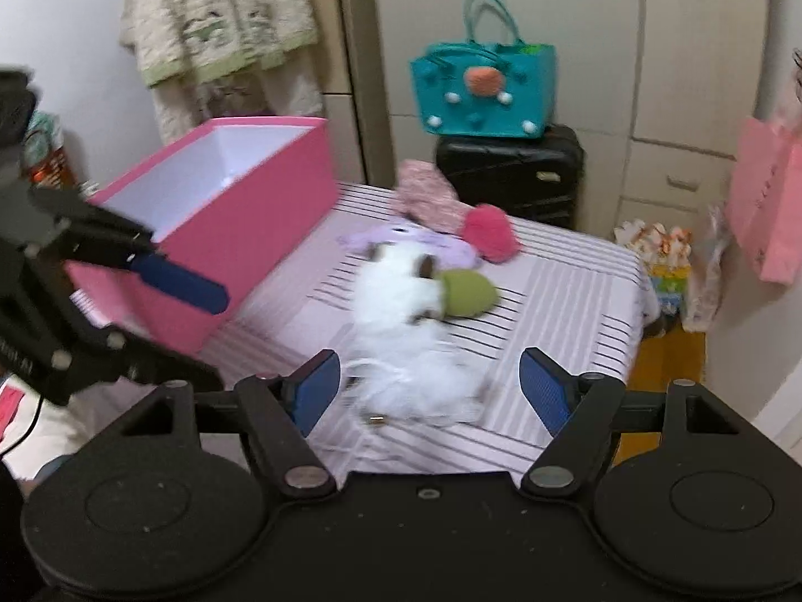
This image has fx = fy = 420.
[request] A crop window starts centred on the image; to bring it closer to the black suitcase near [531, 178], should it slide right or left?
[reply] Right
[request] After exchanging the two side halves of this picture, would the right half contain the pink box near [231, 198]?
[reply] Yes
